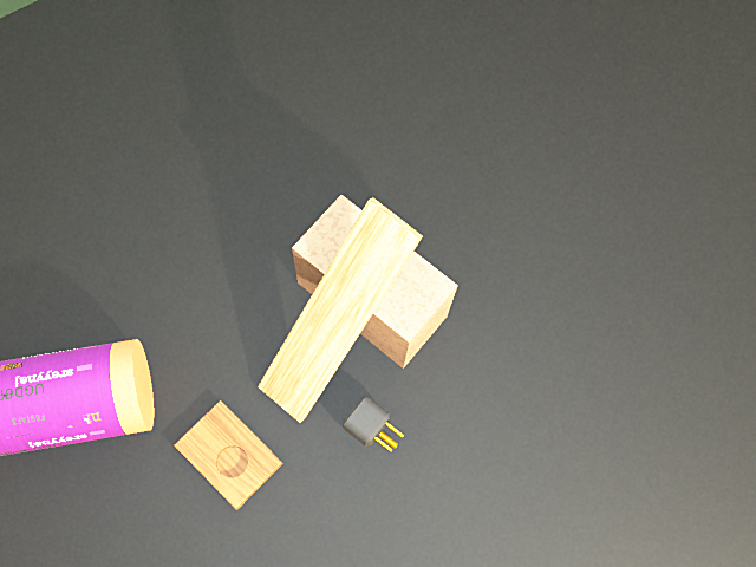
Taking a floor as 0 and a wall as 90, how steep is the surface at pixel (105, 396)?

approx. 21°

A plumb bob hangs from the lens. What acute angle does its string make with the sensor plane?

approx. 72°

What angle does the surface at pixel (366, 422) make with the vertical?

approx. 90°

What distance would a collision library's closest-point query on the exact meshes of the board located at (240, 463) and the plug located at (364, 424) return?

approx. 4.9 centimetres

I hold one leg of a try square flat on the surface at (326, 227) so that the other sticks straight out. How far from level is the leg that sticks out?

approx. 90°

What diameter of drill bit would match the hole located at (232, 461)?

approx. 2.2 centimetres

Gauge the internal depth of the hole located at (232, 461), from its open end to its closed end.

approx. 0.6 centimetres

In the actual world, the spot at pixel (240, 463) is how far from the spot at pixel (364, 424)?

approx. 9.3 centimetres

